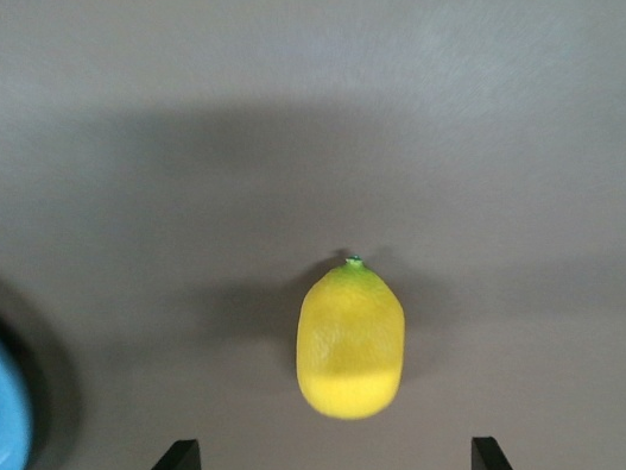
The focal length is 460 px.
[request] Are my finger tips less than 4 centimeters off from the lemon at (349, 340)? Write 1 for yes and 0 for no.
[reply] 0
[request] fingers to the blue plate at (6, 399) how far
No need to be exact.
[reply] 10 inches
